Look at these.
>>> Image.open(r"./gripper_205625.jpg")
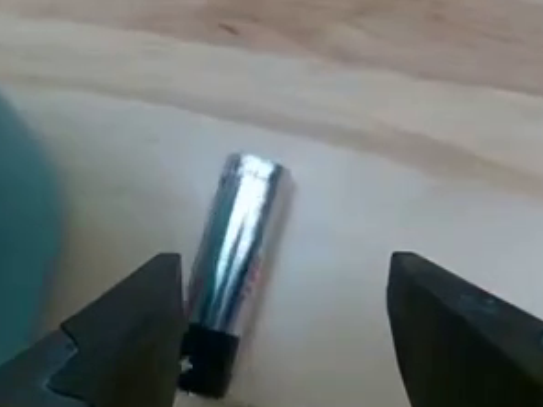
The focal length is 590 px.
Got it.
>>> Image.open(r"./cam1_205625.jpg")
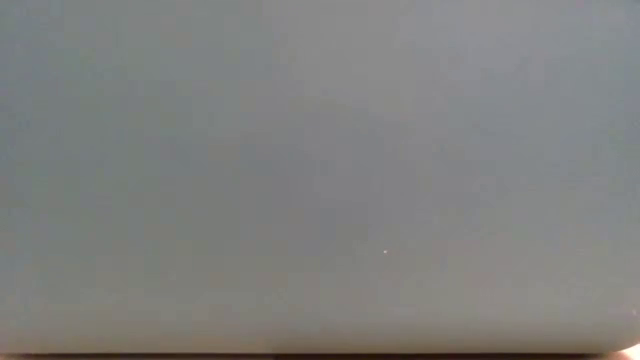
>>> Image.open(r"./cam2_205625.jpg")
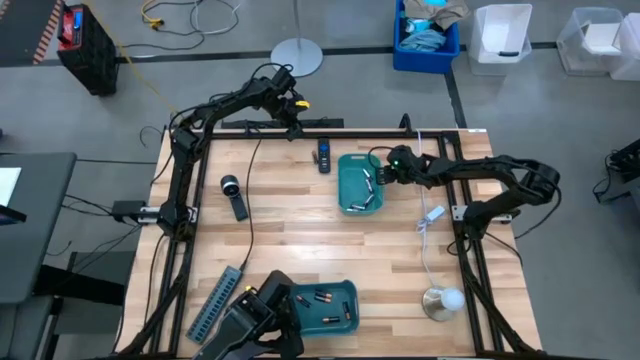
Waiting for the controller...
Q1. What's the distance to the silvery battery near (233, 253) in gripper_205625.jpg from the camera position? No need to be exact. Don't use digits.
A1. thirteen centimetres

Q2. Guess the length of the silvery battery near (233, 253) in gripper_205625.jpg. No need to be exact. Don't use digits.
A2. five centimetres

